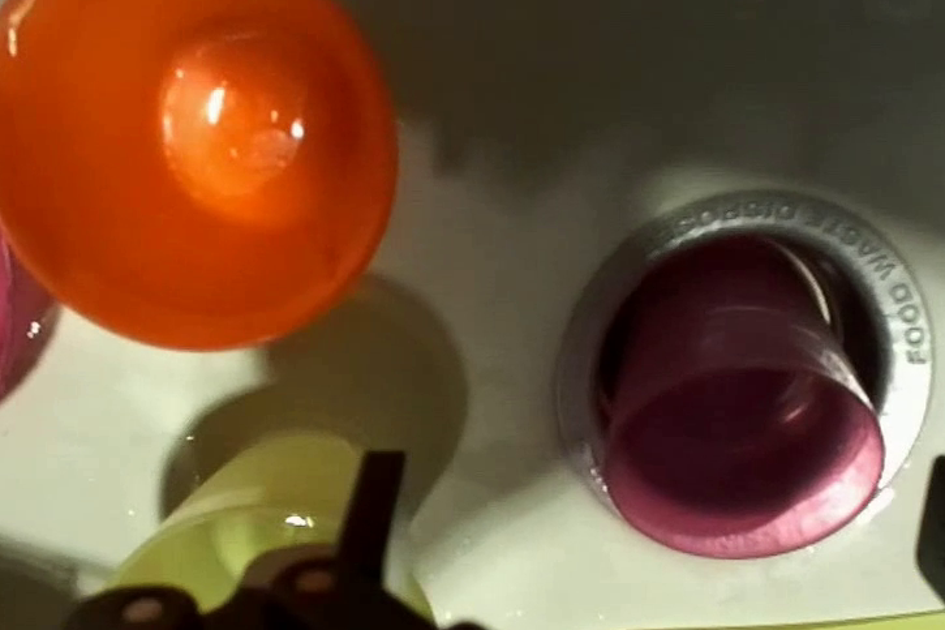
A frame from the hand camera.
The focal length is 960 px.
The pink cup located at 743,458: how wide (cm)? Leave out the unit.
7.4
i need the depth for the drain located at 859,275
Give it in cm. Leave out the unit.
27.7
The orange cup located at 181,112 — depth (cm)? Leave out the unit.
24.7
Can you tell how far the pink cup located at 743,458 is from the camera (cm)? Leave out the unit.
29.6
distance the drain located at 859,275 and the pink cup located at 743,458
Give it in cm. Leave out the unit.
6.4
